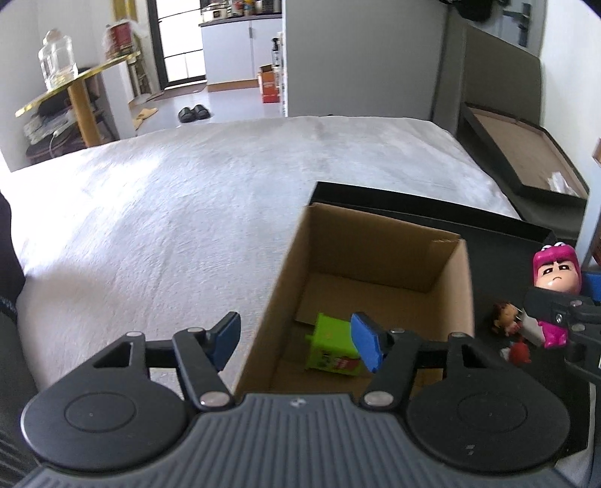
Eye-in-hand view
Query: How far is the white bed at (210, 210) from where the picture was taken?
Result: 411 mm
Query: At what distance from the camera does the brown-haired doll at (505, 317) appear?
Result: 241 mm
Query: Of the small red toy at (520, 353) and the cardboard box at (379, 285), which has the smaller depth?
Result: The small red toy
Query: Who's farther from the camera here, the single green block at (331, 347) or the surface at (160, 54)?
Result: The surface at (160, 54)
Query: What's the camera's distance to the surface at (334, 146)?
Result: 551 mm
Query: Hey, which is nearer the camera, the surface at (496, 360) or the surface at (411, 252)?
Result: The surface at (496, 360)
